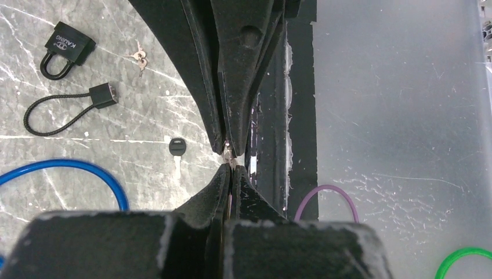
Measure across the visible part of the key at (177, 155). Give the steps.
Actual span ~ 6.4 cm
Endpoints: (177, 138), (177, 178)
Span in the image = 178 - 138 = 40 px
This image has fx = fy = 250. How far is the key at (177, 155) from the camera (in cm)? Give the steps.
Distance = focal length * actual span / span in the image = 250 * 6.4 / 40 = 40.0 cm
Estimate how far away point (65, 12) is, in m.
0.42
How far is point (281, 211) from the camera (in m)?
0.42
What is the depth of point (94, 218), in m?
0.03
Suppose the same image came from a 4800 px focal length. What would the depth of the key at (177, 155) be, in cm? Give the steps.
Distance = focal length * actual span / span in the image = 4800 * 6.4 / 40 = 768.0 cm
